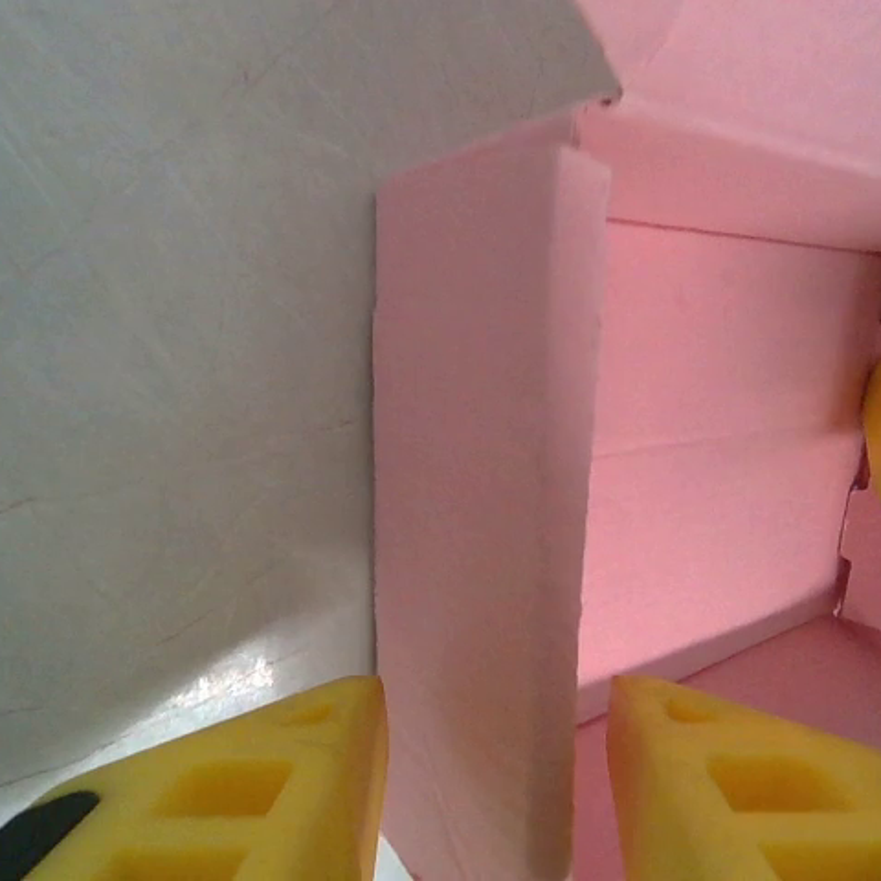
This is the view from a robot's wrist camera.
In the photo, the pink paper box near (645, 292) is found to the right of the gripper.
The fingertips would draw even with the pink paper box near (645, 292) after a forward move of 6cm.
